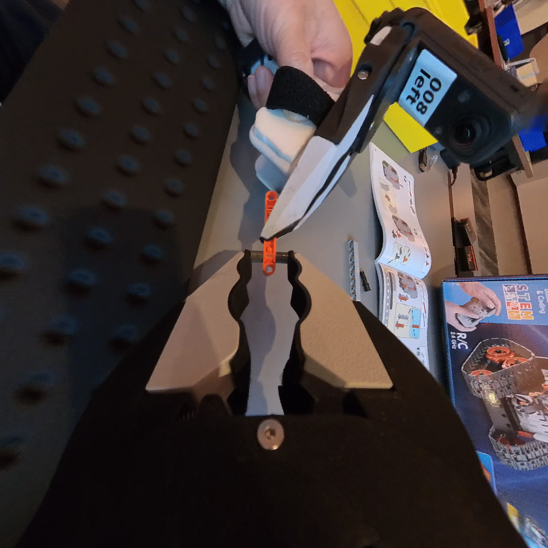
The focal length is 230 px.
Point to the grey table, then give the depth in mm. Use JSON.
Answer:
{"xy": [326, 237], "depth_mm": 244}

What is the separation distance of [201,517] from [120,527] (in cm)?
1.3

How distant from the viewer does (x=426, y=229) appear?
40.6cm

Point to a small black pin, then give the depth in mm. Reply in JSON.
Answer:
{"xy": [365, 281], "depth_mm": 264}

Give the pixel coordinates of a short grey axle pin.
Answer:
(283,257)

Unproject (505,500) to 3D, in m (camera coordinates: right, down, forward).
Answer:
(0.265, 0.259, 0.263)

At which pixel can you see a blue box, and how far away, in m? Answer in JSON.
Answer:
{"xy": [489, 385], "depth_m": 0.295}

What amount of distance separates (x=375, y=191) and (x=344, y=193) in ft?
0.220

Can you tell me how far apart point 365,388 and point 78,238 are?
13.3 centimetres

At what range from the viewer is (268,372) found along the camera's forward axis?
7.02 inches

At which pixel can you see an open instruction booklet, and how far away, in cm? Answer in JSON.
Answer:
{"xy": [400, 237], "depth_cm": 30.9}

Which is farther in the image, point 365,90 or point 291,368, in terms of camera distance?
point 291,368

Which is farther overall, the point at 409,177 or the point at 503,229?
the point at 503,229

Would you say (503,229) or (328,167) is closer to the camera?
(328,167)

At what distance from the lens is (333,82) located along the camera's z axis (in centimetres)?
17.0

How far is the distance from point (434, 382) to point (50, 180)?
0.168 m

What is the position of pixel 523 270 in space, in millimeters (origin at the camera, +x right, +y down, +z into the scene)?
(4607, -66, 4253)

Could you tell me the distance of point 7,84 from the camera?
20.6 cm

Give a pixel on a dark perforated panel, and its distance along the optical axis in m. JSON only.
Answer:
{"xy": [104, 177], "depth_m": 0.116}

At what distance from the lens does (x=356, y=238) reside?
0.276 m

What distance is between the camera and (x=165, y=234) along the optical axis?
0.130 metres

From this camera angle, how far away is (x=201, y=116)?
155 mm

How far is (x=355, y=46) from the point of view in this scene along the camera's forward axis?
28.0 cm
